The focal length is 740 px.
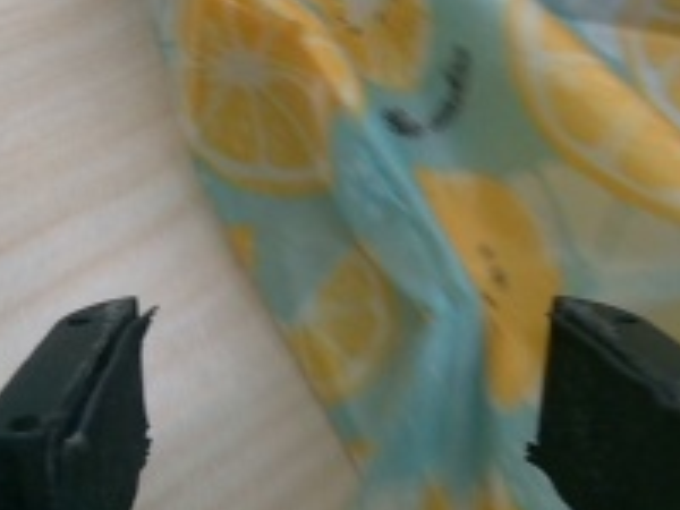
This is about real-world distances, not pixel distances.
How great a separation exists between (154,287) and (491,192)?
72 mm

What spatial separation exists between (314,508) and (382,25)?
102mm

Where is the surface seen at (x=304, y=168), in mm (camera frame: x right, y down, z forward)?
(-7, -16, 134)

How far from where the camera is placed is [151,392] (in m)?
0.143

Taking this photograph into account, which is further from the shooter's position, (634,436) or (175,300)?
(175,300)

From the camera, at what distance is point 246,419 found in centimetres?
14.6

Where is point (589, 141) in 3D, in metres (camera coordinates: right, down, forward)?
(0.046, -0.021, 0.142)

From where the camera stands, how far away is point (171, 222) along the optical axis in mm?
160

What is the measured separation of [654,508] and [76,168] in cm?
13.1

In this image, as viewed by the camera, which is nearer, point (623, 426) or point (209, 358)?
point (623, 426)

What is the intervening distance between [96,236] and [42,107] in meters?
0.035

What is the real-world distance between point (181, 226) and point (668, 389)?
0.111m

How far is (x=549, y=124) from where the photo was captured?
147mm

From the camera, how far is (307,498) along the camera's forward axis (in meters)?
0.142

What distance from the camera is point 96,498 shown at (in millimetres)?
76

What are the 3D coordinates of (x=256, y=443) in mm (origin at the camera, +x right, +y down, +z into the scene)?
(-17, 38, 144)

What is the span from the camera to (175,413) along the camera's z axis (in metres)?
0.143

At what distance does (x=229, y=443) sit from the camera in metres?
0.143

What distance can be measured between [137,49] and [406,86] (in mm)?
67

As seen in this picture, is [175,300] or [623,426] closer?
[623,426]

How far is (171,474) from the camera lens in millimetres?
138
